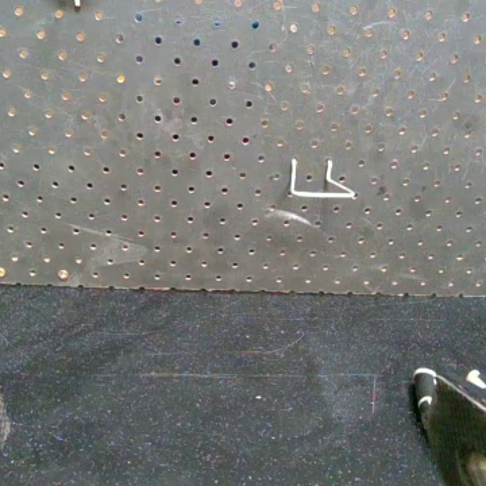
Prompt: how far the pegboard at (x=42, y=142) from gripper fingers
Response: I estimate 10.9in.

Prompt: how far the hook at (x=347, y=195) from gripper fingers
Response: I estimate 10.7in.

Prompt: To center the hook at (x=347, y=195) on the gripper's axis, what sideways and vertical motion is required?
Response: Move 4.0in right and 1.6in down.

